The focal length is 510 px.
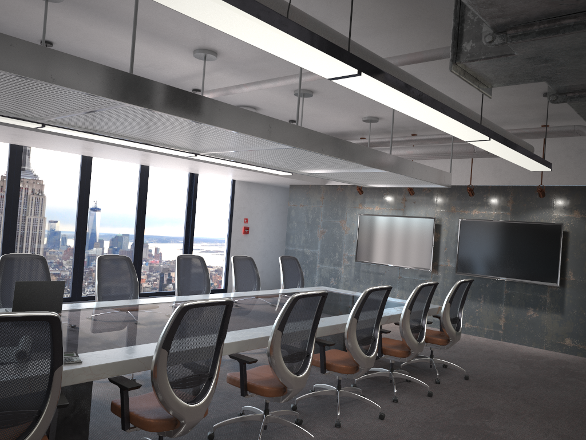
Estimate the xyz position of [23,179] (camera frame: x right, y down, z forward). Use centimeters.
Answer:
(-426, -64, 801)

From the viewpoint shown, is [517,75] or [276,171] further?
[276,171]

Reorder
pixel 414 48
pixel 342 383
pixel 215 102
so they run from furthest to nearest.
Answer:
pixel 342 383
pixel 414 48
pixel 215 102

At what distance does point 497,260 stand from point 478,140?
4490 millimetres

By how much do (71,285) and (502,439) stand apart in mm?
7146

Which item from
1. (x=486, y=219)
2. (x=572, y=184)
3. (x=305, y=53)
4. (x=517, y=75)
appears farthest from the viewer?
(x=486, y=219)

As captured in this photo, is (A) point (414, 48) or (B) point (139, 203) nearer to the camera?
(A) point (414, 48)

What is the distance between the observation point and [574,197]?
7.68 m

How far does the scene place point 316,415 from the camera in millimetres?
4383

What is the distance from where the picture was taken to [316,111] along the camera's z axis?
7594mm

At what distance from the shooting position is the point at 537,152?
806 centimetres

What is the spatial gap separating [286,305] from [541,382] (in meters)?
4.04

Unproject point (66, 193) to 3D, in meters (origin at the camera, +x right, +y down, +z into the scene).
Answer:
(-3.81, -0.45, 8.54)

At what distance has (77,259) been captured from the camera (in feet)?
28.6

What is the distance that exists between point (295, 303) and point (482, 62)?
1945 mm

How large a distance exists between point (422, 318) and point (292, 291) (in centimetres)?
195

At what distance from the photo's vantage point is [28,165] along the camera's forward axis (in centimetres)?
807

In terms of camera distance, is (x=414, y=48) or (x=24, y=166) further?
(x=24, y=166)

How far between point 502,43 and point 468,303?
6.75 m

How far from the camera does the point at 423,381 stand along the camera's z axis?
5.64 meters

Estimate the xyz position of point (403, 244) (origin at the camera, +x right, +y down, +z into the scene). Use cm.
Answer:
(203, 45, 936)

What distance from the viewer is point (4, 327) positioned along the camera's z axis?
219 centimetres

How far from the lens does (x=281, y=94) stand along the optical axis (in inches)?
266
